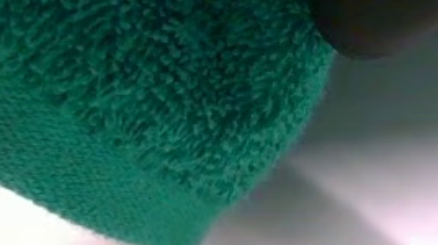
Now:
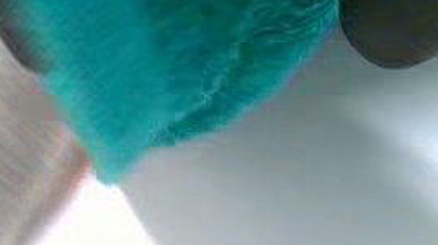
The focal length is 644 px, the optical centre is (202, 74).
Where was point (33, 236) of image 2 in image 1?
out of view
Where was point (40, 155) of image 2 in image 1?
out of view
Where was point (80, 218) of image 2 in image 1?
out of view
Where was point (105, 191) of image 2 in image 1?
out of view
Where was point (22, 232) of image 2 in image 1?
out of view
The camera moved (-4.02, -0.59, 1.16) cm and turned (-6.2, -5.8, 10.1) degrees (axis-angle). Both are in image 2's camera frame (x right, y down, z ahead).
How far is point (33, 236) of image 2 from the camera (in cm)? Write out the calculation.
Match in image 1: out of view, so can't triangulate
Estimated depth ≈ 26.6 cm
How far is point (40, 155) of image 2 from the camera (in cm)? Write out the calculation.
Match in image 1: out of view, so can't triangulate
Estimated depth ≈ 26.9 cm
